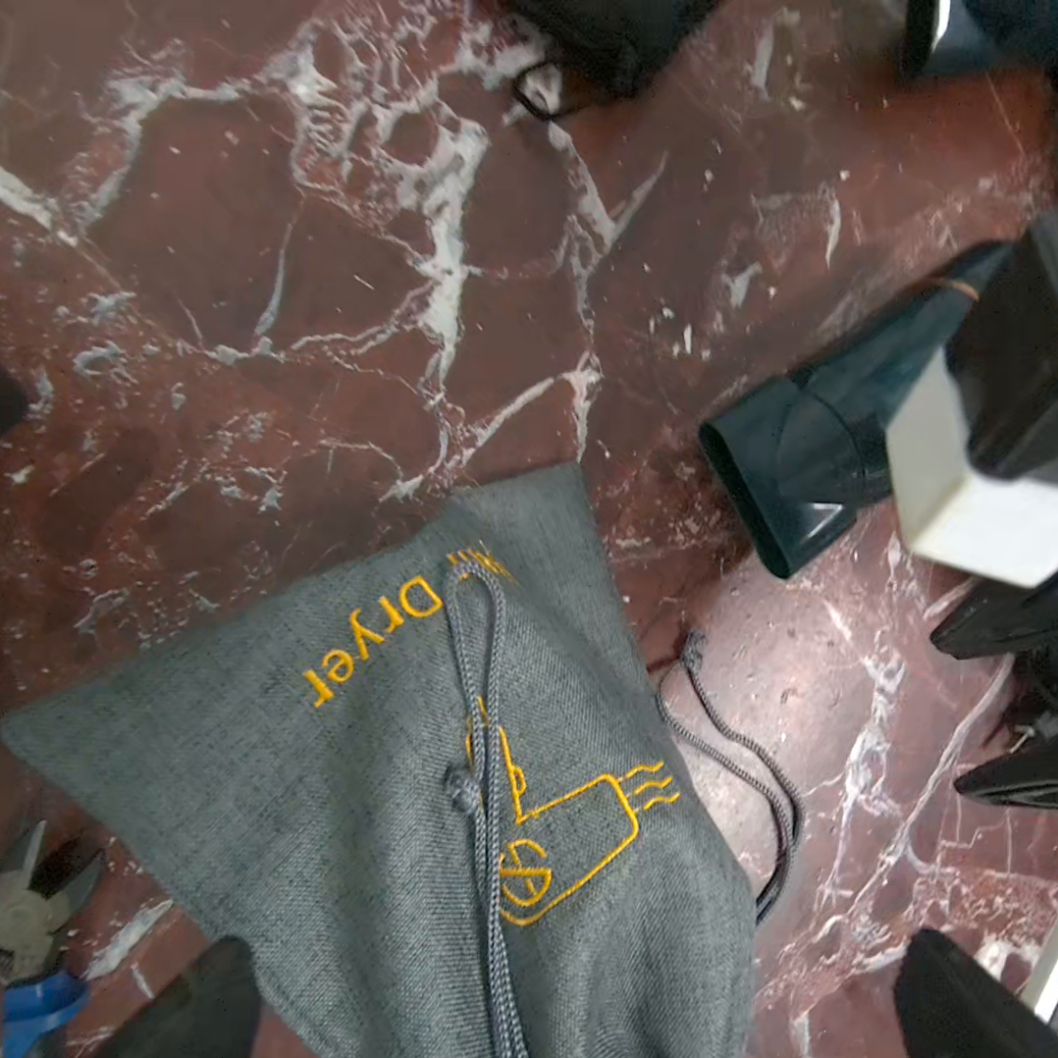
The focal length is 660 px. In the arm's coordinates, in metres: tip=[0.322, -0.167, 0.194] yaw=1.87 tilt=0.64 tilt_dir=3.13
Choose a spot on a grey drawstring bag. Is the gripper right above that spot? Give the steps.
Grey drawstring bag: at (386, 770)
Spot straight below the gripper: (498, 814)
Gap right in the image: about -0.032 m
Gap up in the image: about 0.014 m
Image right, in the arm's axes = (cos(yaw), sin(yaw)) = (cos(1.87), sin(1.87)) = (-0.295, 0.956)
Image up, in the arm's axes = (-sin(yaw), cos(yaw)) = (-0.956, -0.295)
Move = gap right * image right + gap up * image up = -0.032 * (-0.295, 0.956) + 0.014 * (-0.956, -0.295) = (-0.004, -0.035) m
Target = tip + move = (0.322, -0.167) + (-0.004, -0.035) = (0.318, -0.202) m
Length of the move = sqrt((-0.004)^2 + (-0.035)^2) = 0.035 m
Lined up (within 0.02 m)? 0.035 >= 0.02, so no
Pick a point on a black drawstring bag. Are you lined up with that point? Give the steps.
Black drawstring bag: at (614, 38)
Spot straight below the gripper: (498, 814)
Gap right in the image: about 0.049 m
Gap up in the image: about 0.291 m
Image right, in the arm's axes = (cos(yaw), sin(yaw)) = (cos(1.87), sin(1.87)) = (-0.295, 0.956)
Image up, in the arm's axes = (-sin(yaw), cos(yaw)) = (-0.956, -0.295)
Move = gap right * image right + gap up * image up = 0.049 * (-0.295, 0.956) + 0.291 * (-0.956, -0.295) = (-0.293, -0.039) m
Target = tip + move = (0.322, -0.167) + (-0.293, -0.039) = (0.029, -0.206) m
Length of the move = sqrt((-0.293)^2 + (-0.039)^2) = 0.296 m
Lined up (within 0.02 m)? 0.296 >= 0.02, so no
